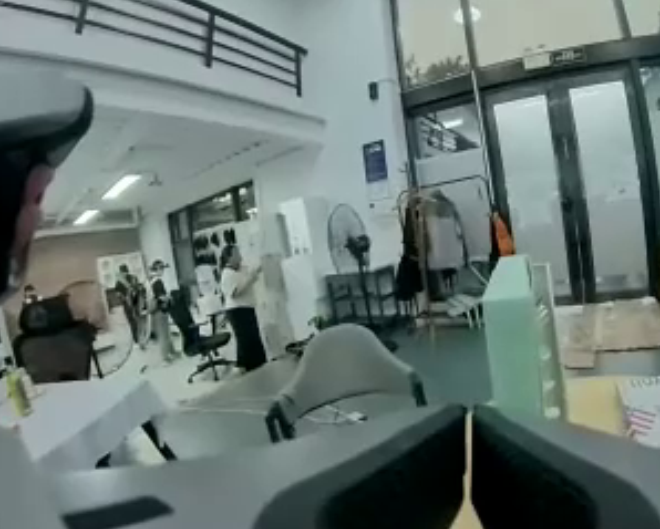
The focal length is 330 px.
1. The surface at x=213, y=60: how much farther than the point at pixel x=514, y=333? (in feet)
~9.7 feet.
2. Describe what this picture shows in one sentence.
A wide-angle view of a bright, high-ceilinged workspace with a grey chair up front, a pedestal fan and clothes rack by glass doors, and a few people standing in the background.
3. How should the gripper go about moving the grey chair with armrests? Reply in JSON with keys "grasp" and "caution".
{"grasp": "hold the top edge of the backrest or an armrest", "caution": "pull slowly and watch for cables on the floor"}
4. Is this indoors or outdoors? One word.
Indoors
